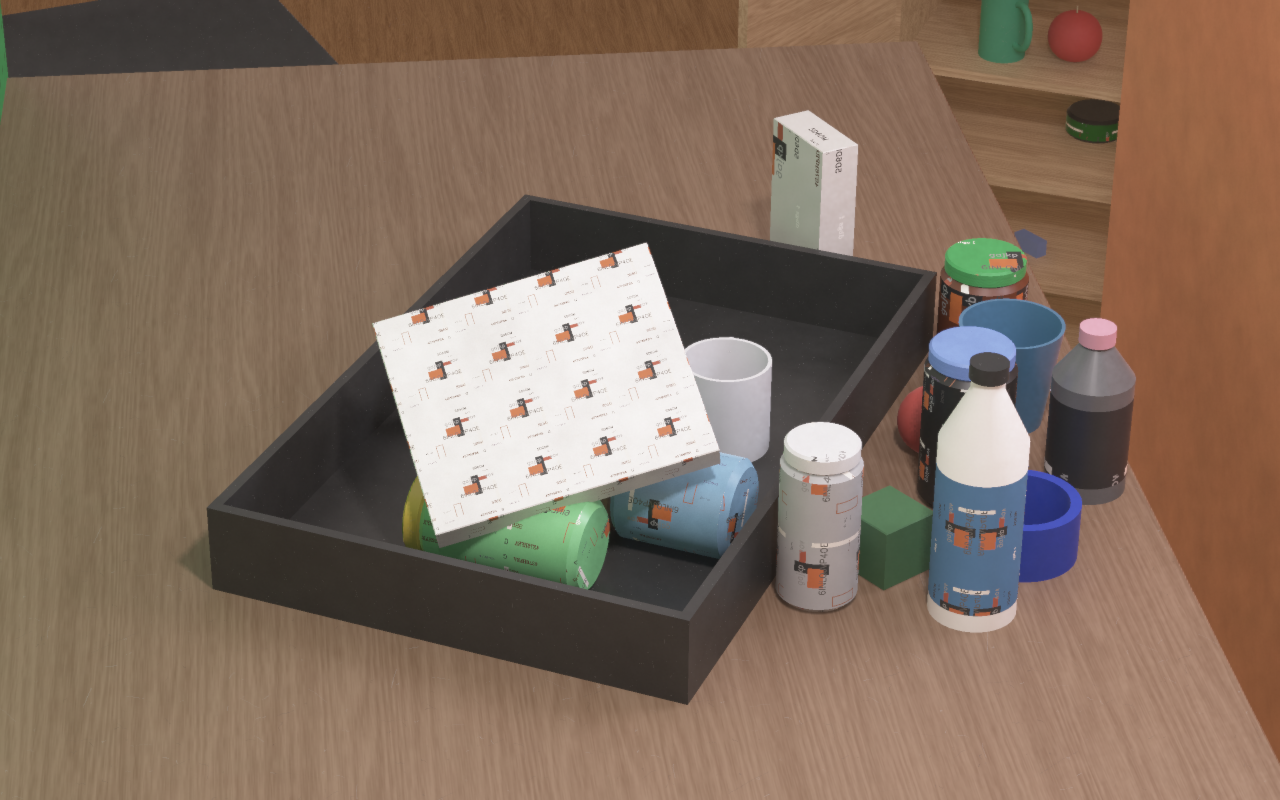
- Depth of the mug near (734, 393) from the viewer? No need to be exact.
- 2.5 meters
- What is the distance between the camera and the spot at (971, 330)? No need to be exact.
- 2.5 meters
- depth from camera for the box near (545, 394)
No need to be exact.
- 2.4 meters
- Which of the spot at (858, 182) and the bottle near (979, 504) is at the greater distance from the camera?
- the spot at (858, 182)
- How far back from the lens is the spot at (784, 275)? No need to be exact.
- 2.8 meters
